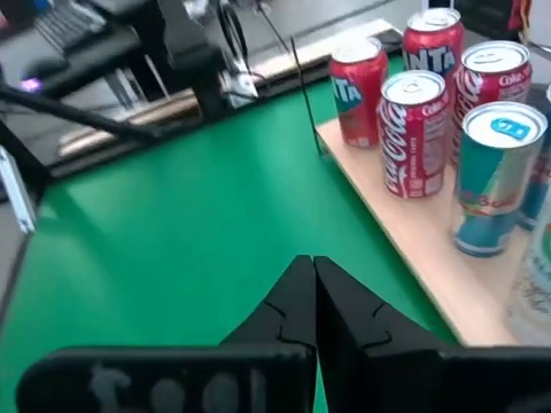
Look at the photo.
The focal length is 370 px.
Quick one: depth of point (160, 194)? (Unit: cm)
60.3 cm
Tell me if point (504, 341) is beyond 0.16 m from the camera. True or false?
True
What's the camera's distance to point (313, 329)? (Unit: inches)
2.6 in
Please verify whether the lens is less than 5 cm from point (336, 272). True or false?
False
